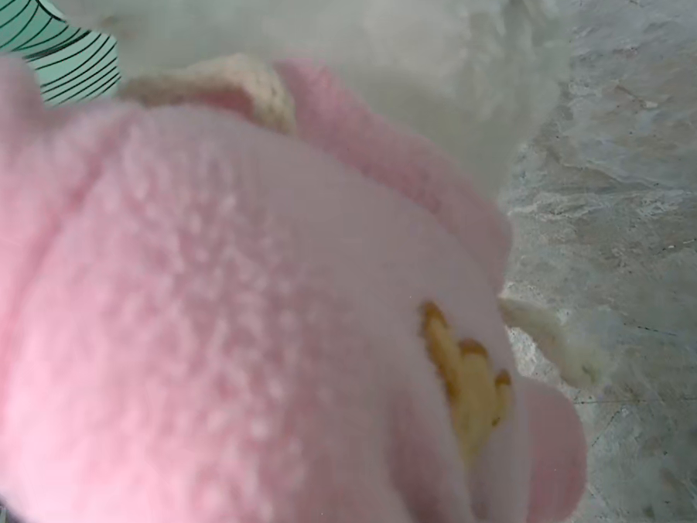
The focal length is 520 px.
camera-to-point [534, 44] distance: 129mm
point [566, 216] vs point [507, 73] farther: point [566, 216]
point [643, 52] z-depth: 422mm
